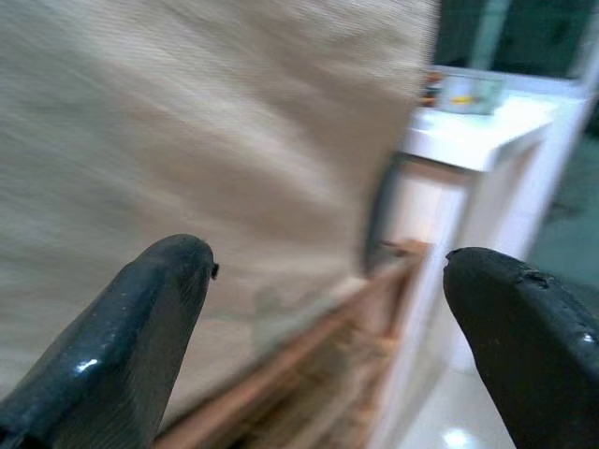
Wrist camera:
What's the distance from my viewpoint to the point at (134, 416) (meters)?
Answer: 0.065 m
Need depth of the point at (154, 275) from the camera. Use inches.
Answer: 2.8 in
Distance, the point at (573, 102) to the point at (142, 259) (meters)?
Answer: 1.101 m
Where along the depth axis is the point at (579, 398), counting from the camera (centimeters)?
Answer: 5.9 cm
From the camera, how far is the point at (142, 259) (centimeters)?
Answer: 7.8 cm
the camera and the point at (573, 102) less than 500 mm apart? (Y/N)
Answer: N
